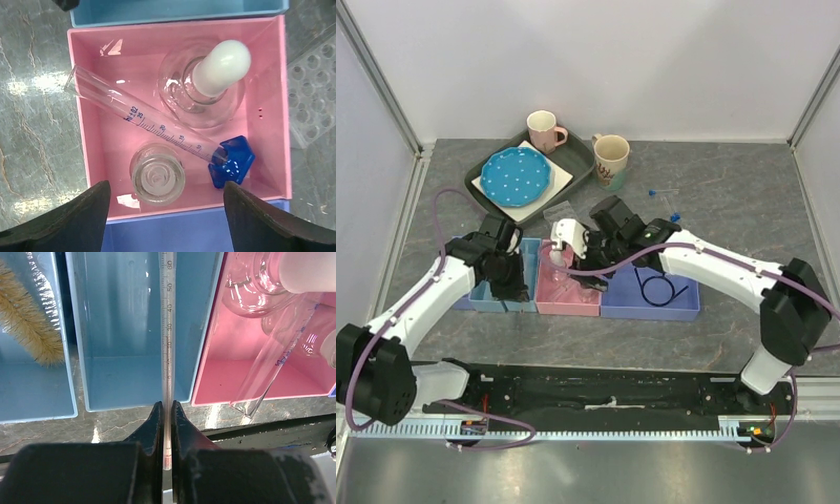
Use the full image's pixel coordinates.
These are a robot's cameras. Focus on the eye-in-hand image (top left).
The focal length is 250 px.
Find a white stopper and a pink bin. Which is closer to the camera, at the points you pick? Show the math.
White stopper: at (219, 67), depth ≈ 15.7 cm
Pink bin: at (95, 165), depth ≈ 21.7 cm
Comparison: 15.7 < 21.7
Closer to the camera: white stopper
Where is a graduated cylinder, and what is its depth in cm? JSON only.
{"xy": [158, 130], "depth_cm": 20.3}
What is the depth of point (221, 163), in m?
0.237
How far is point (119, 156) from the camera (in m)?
0.264
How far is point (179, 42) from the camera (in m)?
0.215
